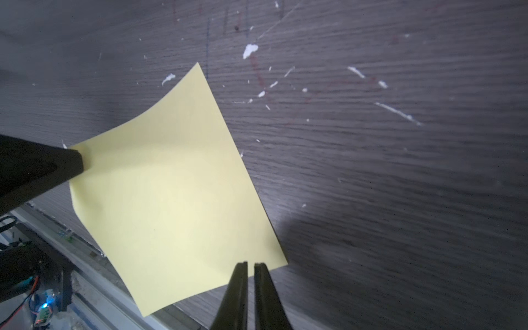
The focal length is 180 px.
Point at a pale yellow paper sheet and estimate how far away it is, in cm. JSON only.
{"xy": [167, 205], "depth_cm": 13.7}
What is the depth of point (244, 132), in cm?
12.0
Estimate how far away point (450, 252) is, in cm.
7.9
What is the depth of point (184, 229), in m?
0.14
